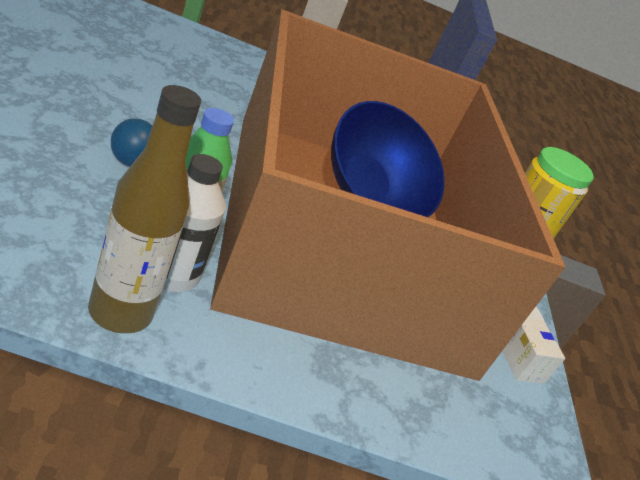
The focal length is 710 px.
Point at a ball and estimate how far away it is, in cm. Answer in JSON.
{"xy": [130, 139], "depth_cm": 79.9}
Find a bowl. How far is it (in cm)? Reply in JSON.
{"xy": [387, 158], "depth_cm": 89.5}
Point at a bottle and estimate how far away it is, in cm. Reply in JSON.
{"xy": [146, 220], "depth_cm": 56.5}
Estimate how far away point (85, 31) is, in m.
1.05
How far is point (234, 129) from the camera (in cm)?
99.1
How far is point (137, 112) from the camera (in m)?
0.93
